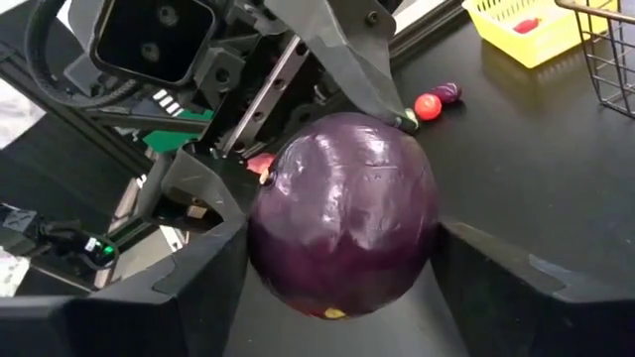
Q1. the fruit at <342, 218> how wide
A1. 2.0 in

